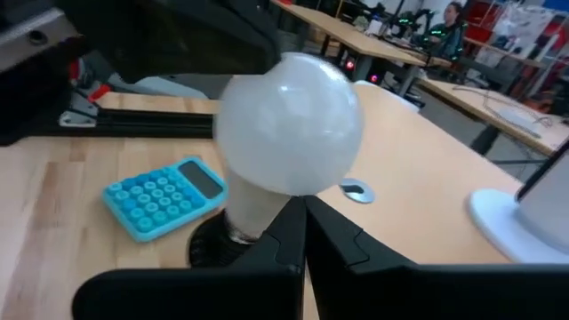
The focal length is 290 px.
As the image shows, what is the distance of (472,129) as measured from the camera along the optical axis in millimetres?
3337

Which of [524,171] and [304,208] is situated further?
[524,171]

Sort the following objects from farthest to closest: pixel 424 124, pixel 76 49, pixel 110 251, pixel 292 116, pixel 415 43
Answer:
pixel 415 43 > pixel 424 124 > pixel 110 251 > pixel 76 49 > pixel 292 116

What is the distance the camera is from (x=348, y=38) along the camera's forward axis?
8.768 ft

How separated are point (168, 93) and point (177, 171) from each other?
0.38 metres

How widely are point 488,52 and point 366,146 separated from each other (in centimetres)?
508.4

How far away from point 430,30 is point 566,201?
11.441ft

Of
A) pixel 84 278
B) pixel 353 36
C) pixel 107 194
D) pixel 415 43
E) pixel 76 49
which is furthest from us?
pixel 415 43

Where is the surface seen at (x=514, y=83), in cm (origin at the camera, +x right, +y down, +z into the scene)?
(354.5, -117.1, 437.9)

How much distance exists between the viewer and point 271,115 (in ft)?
0.30

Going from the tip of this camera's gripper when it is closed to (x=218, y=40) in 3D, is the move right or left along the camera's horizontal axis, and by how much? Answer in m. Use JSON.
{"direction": "left", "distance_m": 0.032}

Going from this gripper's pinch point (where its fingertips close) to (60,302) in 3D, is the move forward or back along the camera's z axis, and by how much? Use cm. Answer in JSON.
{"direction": "forward", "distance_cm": 17.9}

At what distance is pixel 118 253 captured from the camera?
0.35 meters

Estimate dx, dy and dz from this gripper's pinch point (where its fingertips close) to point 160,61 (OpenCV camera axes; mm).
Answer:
(-62, -60, 13)

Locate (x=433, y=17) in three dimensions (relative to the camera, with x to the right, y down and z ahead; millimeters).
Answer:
(1907, -1789, 3613)

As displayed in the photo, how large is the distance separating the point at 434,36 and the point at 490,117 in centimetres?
251.9

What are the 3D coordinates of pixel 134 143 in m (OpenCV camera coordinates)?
(-0.267, -0.030, 0.529)

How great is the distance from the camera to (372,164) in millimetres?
732

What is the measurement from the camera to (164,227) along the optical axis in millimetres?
376

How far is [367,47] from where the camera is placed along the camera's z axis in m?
2.59

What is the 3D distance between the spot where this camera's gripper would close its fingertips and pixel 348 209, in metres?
0.46

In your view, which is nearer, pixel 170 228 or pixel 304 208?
pixel 304 208

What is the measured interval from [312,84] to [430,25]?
4.20 m

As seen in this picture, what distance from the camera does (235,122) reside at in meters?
0.10

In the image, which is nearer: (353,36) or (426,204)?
(426,204)

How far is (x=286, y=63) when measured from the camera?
0.09 metres

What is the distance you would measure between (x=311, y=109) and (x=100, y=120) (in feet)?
1.81
